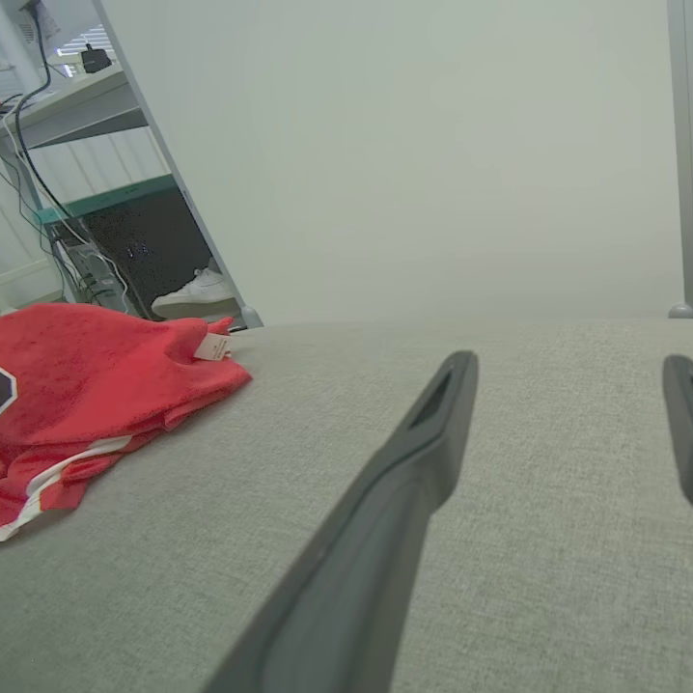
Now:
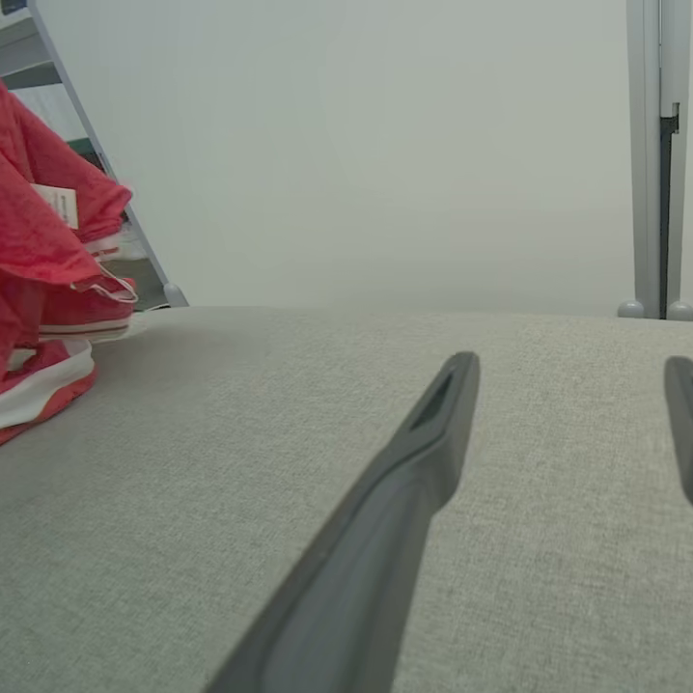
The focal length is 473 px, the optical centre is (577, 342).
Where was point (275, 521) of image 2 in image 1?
hidden
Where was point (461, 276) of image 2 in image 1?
[517, 288]
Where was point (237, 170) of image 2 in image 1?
[310, 200]
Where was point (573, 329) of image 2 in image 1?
[636, 330]
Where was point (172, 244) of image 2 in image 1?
[249, 270]
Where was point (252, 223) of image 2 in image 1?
[323, 248]
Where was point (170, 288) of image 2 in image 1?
[246, 310]
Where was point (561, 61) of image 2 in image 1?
[608, 82]
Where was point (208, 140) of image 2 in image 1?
[284, 174]
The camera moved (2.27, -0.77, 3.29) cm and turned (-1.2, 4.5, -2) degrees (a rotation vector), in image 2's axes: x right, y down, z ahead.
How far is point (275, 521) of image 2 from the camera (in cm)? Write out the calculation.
Same point in image 1: hidden, so can't triangulate
Depth ≈ 22.3 cm
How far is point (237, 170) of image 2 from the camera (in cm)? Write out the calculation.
Same point in image 1: (310, 200)
Lens distortion: too large to triangulate
Depth ≈ 74.7 cm
